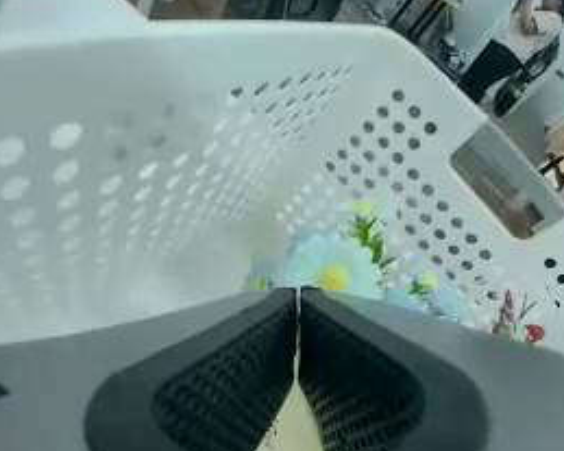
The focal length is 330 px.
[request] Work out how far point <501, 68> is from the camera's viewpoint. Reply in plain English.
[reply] Point <501, 68> lies at roughly 2.11 m from the camera.
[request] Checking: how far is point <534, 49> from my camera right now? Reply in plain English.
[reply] Point <534, 49> sits 1.88 m from the camera.
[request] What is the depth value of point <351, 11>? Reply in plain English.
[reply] The distance between the lens and point <351, 11> is 3.12 m.
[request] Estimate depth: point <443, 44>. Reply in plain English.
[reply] Relative to the camera, point <443, 44> sits at a depth of 2.28 m.
